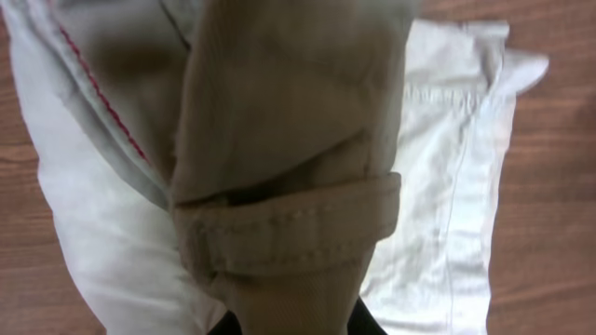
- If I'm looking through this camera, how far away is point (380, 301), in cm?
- About 24.0 cm from the camera.
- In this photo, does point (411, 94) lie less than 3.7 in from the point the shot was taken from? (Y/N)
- N
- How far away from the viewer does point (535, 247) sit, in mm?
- About 252 mm.
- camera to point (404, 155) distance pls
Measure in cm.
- Maybe 21.5 cm.
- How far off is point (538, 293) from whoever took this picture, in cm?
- It's 26.4 cm away.
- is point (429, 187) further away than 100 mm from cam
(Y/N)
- Y
